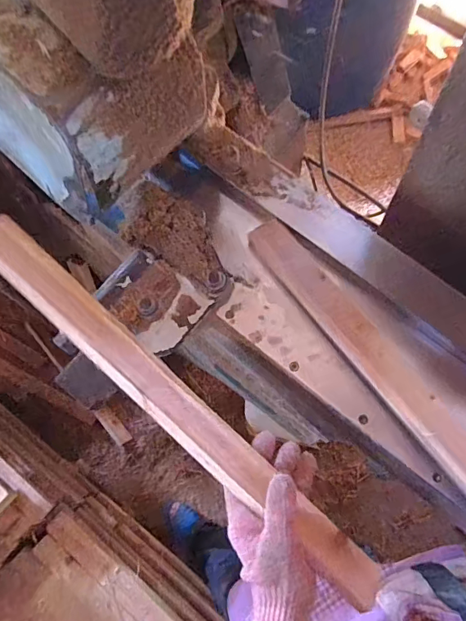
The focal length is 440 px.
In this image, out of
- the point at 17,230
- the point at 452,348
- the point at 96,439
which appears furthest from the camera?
the point at 96,439

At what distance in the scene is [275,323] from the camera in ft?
1.753

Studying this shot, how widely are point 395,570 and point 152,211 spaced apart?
56.4 cm

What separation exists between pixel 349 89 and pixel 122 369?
1732 millimetres

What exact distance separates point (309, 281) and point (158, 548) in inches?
30.88

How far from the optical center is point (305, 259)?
1.760ft

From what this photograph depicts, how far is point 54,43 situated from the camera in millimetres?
441

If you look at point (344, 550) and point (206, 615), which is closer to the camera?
point (344, 550)

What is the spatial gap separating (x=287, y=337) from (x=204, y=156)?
259 millimetres

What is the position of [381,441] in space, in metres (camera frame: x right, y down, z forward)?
(0.169, 0.150, 0.472)

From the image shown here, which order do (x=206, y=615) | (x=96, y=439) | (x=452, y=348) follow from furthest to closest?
(x=96, y=439) > (x=206, y=615) > (x=452, y=348)

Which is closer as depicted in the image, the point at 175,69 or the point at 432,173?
the point at 175,69

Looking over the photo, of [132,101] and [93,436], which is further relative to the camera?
[93,436]

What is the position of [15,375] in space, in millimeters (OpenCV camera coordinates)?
(-665, 214, 1370)

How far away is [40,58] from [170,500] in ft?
3.824

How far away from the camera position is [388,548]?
115.4 cm

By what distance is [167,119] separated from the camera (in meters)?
0.504

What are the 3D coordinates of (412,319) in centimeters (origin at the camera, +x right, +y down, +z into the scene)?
(22.0, 1.5, 52.3)

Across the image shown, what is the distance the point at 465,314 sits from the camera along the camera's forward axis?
1.658 ft

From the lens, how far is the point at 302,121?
37.50 inches

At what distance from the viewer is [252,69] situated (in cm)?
83.2

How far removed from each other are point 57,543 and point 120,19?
32.00 inches

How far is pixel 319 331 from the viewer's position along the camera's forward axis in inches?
20.56
